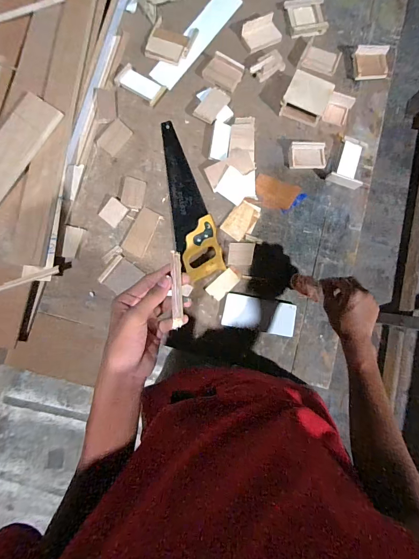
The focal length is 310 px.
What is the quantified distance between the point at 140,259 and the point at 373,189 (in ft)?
4.775

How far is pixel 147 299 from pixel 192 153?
0.533m

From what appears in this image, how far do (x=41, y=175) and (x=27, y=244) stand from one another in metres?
0.160

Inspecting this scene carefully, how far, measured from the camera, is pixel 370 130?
0.771 m

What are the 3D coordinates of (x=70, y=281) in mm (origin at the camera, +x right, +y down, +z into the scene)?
(-330, 1, 762)

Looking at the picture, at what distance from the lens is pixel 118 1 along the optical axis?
2.469ft

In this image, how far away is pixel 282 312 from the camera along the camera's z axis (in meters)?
0.738

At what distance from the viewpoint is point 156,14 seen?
0.780 metres

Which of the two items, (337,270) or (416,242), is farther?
(416,242)

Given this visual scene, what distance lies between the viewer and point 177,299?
388mm

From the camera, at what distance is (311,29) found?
0.772 metres

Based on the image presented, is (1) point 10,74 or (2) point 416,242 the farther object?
(2) point 416,242

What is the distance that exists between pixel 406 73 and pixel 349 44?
130.6 centimetres

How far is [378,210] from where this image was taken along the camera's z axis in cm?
158.0

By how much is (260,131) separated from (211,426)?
691mm

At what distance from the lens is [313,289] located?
71.3cm

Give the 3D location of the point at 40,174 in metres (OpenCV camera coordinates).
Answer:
(-0.381, -0.239, 0.697)

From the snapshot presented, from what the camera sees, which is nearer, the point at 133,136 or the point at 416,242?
the point at 133,136

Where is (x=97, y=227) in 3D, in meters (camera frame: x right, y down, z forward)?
(-0.272, -0.131, 0.766)

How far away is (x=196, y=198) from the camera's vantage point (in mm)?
771

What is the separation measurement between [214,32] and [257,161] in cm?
37.2
